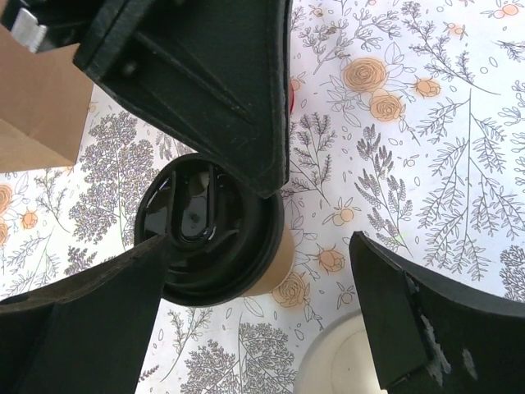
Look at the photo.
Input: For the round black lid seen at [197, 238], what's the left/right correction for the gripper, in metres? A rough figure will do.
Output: 0.03 metres left
